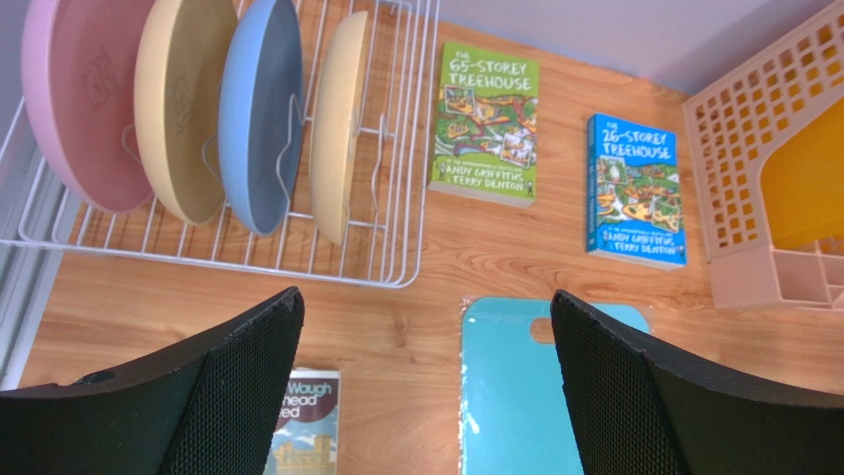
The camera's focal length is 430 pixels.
Operator: Which of the tan plate at (x=338, y=97) and the blue plate at (x=262, y=74) has the smaller distance to the fingertips?
A. the blue plate
B. the tan plate
Robot: B.
Operator: What distance lies between the pink plate at (x=80, y=31) and the tips of the gripper?
A. 15.8 cm
B. 33.9 cm
C. 72.6 cm
Robot: B.
